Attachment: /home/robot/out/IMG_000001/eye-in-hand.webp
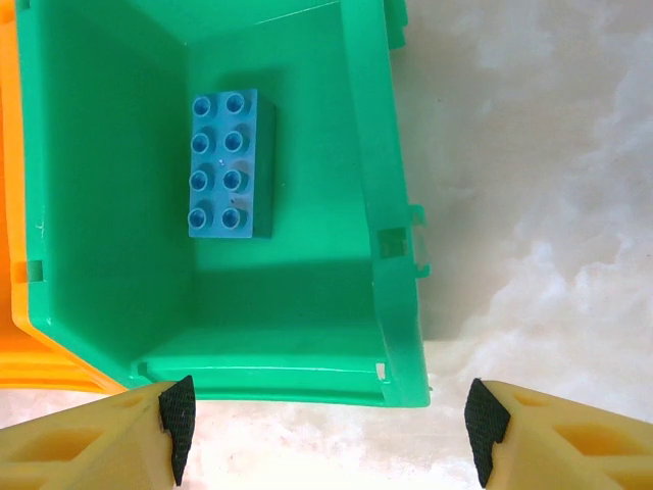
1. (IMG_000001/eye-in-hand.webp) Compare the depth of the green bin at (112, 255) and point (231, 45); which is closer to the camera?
the green bin at (112, 255)
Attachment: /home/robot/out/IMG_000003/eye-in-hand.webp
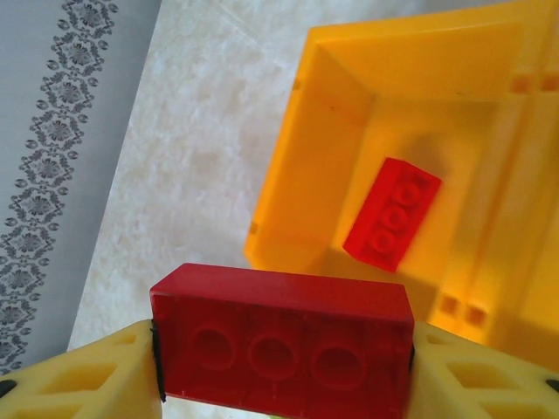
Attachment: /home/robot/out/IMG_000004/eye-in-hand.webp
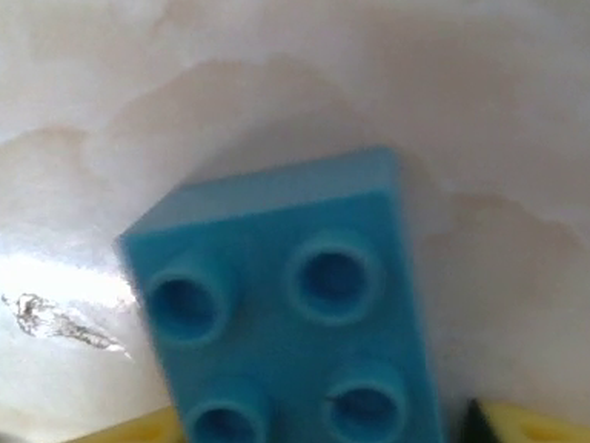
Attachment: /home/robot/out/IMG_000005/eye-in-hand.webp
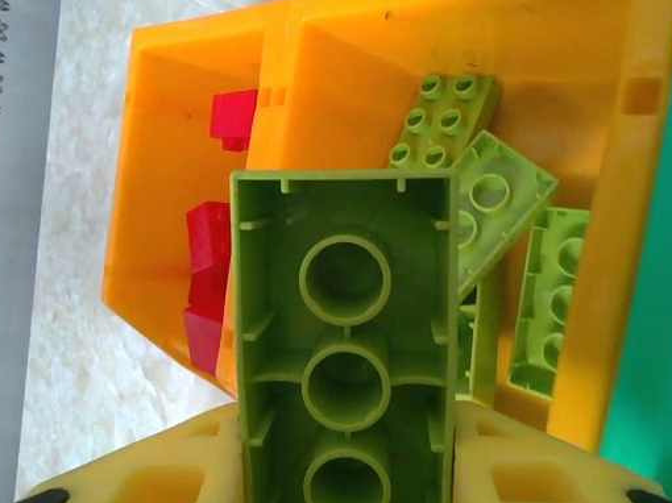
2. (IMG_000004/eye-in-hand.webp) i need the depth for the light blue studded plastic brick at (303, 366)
0.070 m
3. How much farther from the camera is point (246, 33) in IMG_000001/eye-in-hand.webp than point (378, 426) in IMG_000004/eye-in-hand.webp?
0.121 m
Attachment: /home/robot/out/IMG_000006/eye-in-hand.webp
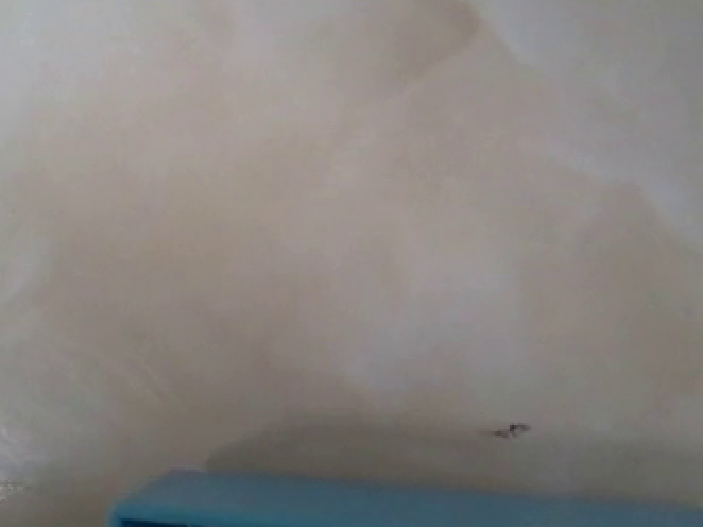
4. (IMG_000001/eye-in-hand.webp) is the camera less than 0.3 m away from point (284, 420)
yes
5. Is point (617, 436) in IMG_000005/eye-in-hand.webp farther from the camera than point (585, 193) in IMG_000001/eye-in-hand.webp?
no
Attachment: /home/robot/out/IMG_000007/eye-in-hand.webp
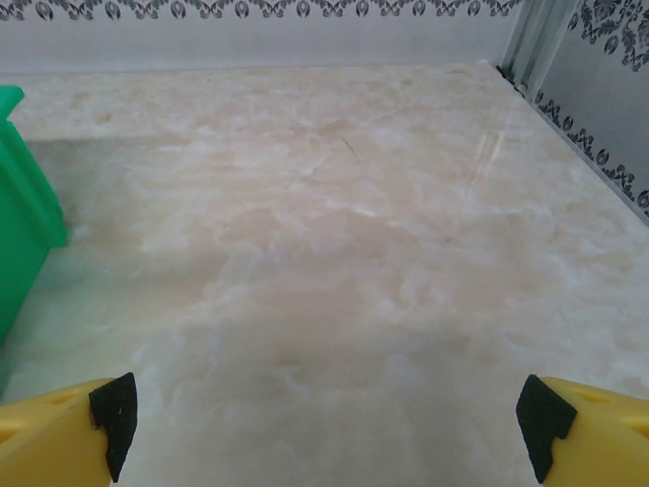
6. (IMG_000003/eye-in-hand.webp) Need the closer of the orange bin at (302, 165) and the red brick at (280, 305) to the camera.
the red brick
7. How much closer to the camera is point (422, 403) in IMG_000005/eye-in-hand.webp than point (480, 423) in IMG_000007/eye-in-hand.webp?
0.086 m
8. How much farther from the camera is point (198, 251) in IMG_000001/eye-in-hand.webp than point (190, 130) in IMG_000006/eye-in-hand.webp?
0.097 m
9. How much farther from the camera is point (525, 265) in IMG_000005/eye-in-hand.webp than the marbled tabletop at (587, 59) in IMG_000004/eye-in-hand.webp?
0.103 m
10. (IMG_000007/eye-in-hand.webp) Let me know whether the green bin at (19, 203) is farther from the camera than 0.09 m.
yes
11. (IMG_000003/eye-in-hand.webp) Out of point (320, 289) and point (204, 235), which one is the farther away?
point (204, 235)
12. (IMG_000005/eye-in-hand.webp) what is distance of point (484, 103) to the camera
0.191 m
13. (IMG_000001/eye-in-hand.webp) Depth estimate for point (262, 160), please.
0.176 m
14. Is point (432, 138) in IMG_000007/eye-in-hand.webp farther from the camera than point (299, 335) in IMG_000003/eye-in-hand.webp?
yes
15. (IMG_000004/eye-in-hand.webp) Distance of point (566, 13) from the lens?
0.071 m
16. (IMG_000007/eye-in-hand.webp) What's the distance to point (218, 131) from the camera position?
0.315 m
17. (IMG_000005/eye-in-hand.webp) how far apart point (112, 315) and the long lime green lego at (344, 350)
0.421 m
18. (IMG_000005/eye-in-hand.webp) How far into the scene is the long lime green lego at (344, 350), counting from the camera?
0.078 m
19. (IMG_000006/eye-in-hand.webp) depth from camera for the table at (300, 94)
0.100 m
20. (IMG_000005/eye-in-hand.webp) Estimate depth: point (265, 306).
0.085 m
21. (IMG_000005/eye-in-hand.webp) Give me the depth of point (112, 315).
0.450 m
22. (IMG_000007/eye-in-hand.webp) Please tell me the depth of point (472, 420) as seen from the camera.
0.171 m
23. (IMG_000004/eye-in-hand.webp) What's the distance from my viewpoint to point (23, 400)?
0.102 m
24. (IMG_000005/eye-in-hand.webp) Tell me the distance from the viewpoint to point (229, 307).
0.190 m
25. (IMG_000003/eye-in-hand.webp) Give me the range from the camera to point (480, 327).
0.124 m
